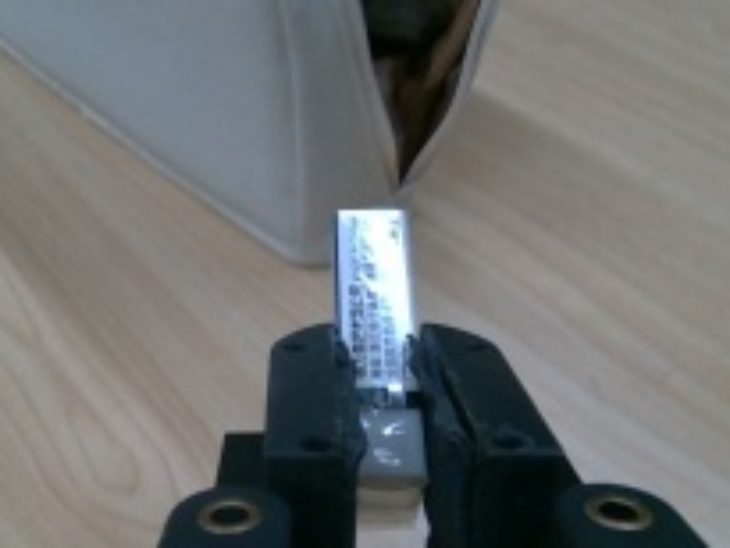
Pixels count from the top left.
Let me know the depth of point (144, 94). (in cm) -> 22.9
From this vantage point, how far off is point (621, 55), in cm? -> 32.0
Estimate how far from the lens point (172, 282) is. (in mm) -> 218
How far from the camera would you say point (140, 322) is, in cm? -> 20.7
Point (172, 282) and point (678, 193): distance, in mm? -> 162
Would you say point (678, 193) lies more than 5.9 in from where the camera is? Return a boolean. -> True
